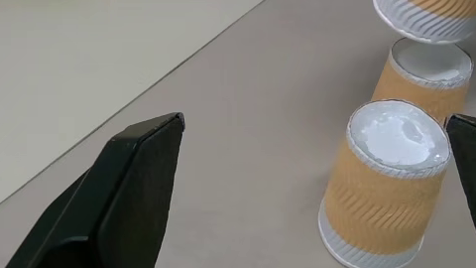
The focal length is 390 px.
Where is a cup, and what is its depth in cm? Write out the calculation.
Location: (394, 156)
Endpoints: (333, 170), (434, 204)
Span in pixels = √((434 - 333)² + (204 - 170)²) = 107 px
Physical span ≈ 5.4 cm
Distance = focal length · physical span / span in pixels = 390 · 5.4 / 107 = 19.7 cm
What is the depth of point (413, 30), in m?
0.227
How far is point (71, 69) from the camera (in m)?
0.366
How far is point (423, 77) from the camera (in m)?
0.233
